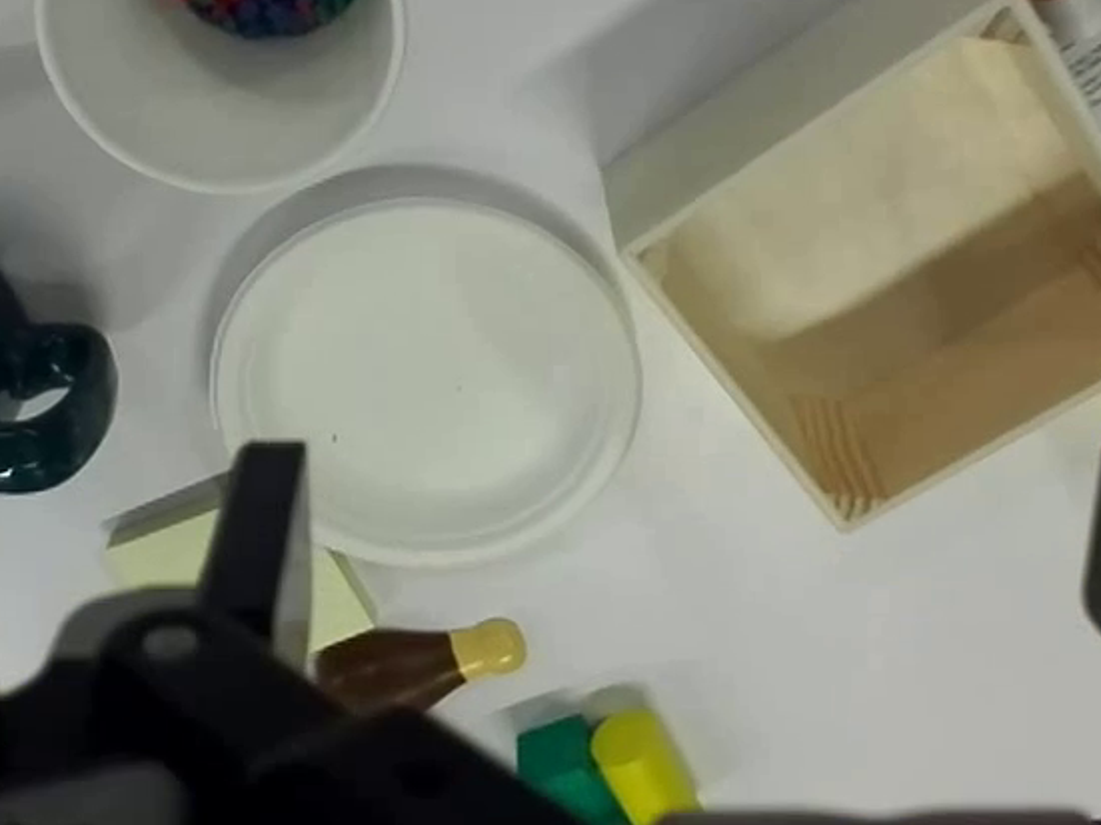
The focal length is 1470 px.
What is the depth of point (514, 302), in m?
0.503
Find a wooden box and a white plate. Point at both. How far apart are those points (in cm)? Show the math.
Wooden box: pixel (894, 248), depth: about 49.2 cm
White plate: pixel (424, 338), depth: about 51.1 cm
Offset in the image plane: about 16.0 cm
Depth offset = 51.1 - 49.2 = 1.9 cm
Total distance = sqrt(offset in the image plane^2 + depth offset^2) = sqrt(16.0^2 + 1.9^2) = 16.1 cm
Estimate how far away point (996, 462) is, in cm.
53.5
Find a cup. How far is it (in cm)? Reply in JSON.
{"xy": [228, 112], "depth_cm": 42.2}
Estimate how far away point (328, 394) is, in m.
0.520
